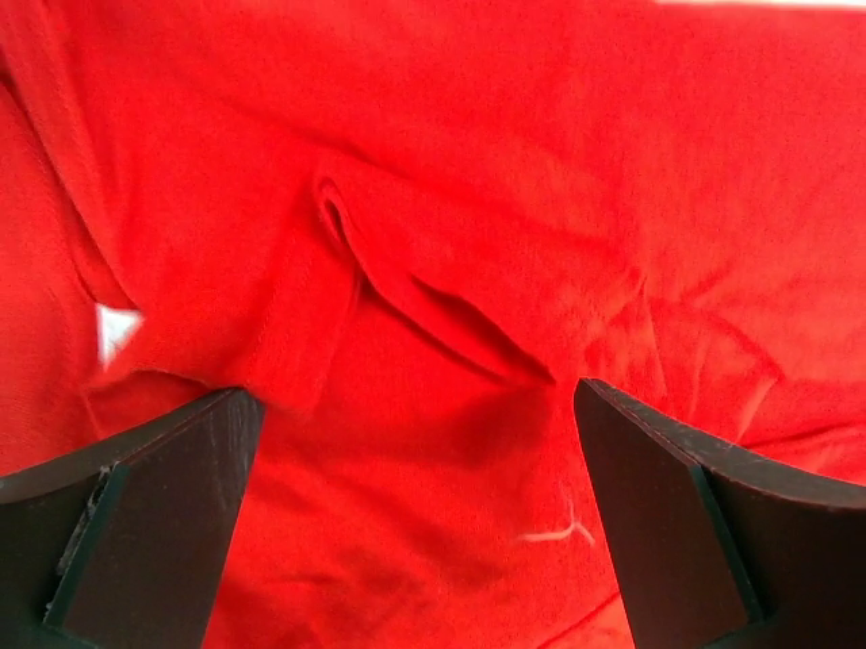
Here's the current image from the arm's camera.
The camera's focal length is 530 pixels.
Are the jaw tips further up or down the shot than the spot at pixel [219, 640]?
Up

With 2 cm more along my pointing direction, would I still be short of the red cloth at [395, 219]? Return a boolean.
True

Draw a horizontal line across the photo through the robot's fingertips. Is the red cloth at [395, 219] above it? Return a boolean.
True

